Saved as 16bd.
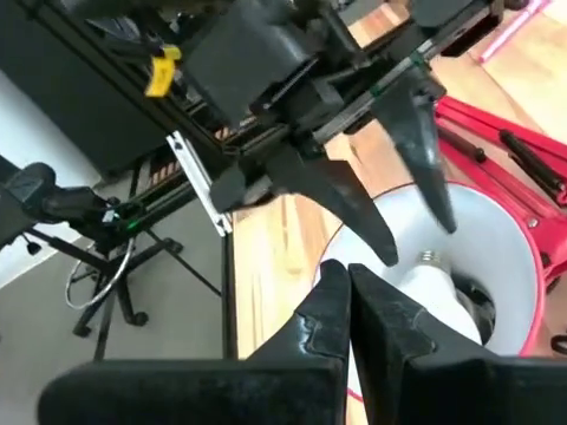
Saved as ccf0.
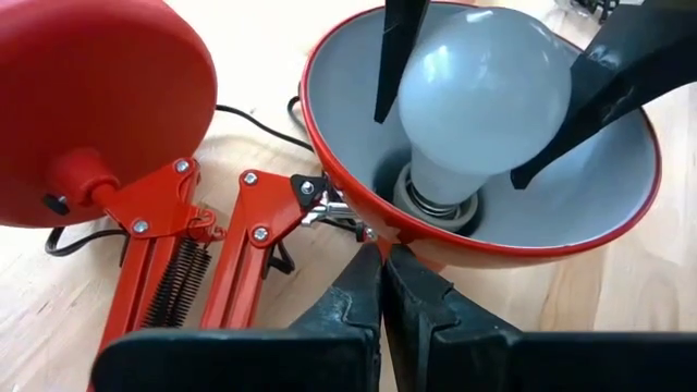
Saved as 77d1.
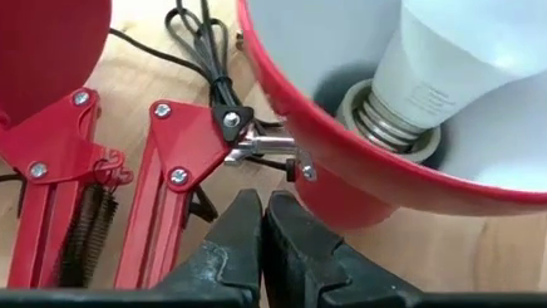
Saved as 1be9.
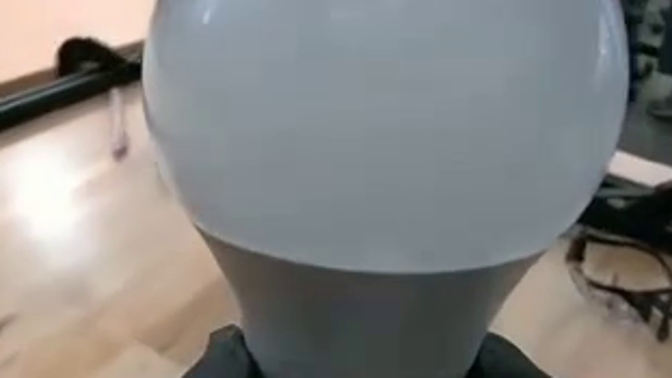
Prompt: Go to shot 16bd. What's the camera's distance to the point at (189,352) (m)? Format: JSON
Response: {"value_m": 1.537}

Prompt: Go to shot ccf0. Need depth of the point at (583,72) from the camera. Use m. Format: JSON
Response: {"value_m": 0.116}

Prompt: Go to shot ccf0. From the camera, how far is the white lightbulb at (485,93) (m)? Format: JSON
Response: {"value_m": 0.105}

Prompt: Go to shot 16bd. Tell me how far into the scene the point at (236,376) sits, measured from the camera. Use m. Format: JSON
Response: {"value_m": 0.035}

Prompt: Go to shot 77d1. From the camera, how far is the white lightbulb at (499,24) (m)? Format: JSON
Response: {"value_m": 0.124}

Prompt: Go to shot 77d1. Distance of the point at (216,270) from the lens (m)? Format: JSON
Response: {"value_m": 0.064}

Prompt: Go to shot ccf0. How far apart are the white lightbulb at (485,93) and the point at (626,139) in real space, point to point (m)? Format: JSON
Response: {"value_m": 0.081}

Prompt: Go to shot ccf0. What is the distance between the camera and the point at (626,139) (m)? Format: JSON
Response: {"value_m": 0.141}

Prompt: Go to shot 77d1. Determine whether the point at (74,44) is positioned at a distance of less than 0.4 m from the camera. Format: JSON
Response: {"value": true}

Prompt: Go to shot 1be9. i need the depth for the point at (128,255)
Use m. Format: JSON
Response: {"value_m": 0.482}

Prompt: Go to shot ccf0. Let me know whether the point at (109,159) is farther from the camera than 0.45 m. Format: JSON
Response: {"value": false}

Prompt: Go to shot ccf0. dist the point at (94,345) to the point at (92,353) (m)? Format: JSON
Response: {"value_m": 0.004}

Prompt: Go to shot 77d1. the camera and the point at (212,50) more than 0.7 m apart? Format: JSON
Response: {"value": false}

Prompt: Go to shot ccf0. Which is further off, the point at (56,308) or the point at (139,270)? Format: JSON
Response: {"value": "point at (56,308)"}

